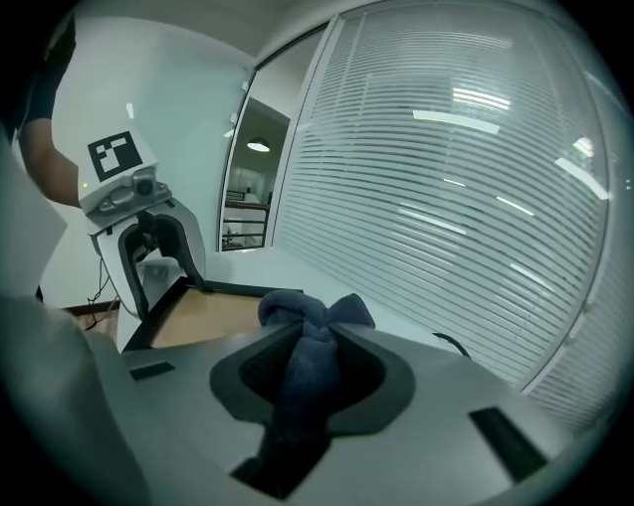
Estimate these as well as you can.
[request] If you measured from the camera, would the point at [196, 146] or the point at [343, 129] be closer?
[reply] the point at [343, 129]
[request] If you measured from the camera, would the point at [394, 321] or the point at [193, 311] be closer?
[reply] the point at [193, 311]
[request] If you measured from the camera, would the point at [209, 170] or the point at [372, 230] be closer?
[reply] the point at [372, 230]
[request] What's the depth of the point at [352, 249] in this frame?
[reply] around 45.5cm
